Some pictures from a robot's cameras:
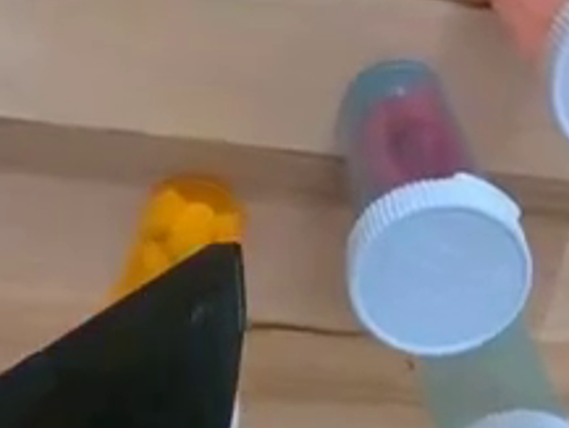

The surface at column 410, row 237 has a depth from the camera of 0.118 metres.
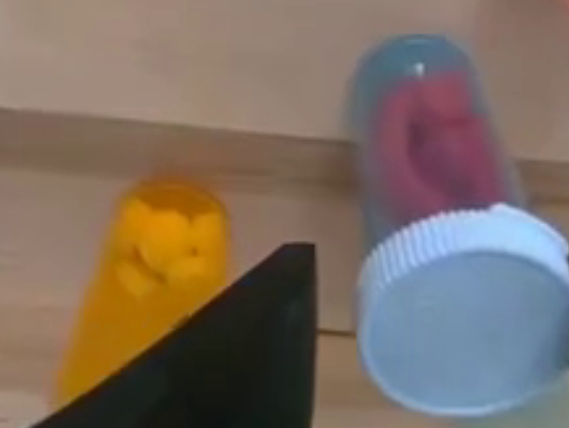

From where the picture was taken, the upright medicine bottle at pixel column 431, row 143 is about 0.113 metres away.
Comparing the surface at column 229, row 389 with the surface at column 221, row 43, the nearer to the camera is the surface at column 229, row 389.
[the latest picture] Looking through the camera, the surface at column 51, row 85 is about 0.149 metres away.
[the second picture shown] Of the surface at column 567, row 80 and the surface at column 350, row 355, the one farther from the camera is the surface at column 350, row 355.
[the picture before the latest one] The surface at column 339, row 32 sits 0.167 metres from the camera.
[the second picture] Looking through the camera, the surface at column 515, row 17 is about 0.140 metres away.
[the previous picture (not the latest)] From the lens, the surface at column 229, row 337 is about 0.099 metres away.
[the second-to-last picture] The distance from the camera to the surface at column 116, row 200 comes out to 0.187 metres.
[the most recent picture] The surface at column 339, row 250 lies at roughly 0.169 metres from the camera.
